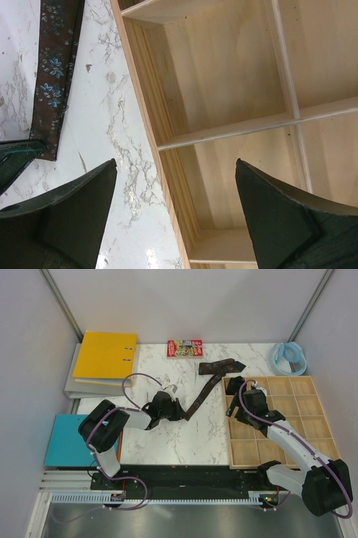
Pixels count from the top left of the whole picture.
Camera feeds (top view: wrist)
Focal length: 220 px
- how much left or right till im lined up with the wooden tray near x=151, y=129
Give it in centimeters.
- 2.0 cm left.
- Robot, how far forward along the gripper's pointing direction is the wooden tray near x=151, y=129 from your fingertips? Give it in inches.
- Approx. 1.6 in.
